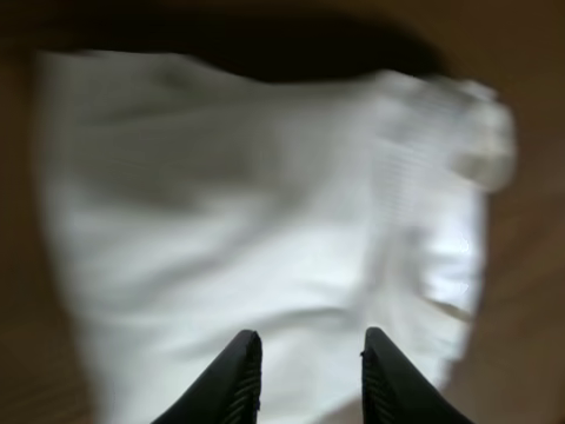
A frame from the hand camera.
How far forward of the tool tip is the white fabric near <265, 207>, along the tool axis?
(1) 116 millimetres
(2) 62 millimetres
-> (1)
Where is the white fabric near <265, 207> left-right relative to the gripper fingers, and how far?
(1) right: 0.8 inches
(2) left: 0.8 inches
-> (2)
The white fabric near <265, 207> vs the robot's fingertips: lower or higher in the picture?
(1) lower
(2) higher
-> (2)
